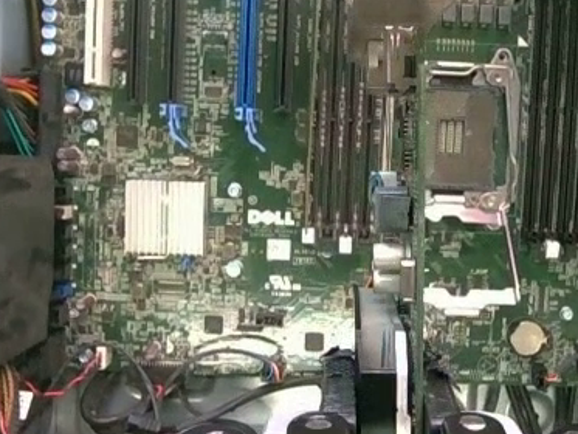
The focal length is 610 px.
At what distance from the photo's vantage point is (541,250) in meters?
0.33

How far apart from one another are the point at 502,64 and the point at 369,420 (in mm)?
259

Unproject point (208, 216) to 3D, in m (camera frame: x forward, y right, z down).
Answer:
(0.352, -0.045, -0.001)

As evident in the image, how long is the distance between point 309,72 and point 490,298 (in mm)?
156

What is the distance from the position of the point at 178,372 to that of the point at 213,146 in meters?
0.13

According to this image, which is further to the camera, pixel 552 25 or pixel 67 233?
pixel 67 233

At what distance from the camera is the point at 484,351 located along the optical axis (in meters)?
0.35

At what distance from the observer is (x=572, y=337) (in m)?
0.34

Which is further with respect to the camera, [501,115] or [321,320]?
[321,320]

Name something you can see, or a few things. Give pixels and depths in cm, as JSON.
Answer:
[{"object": "motherboard", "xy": [278, 219], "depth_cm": 35.0}, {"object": "CPU socket", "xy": [464, 126], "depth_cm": 33.4}, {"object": "gpu", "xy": [380, 408], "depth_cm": 13.1}]

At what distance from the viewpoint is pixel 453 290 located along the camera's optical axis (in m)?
0.35

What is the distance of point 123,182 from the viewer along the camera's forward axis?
1.160 ft

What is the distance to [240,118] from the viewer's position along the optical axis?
0.33 meters

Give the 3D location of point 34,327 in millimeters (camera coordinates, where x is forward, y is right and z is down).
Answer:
(327, -128, 56)

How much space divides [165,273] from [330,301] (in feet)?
0.31

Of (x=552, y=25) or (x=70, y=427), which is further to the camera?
(x=70, y=427)

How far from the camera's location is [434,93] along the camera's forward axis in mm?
333

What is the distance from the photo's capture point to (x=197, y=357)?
353mm
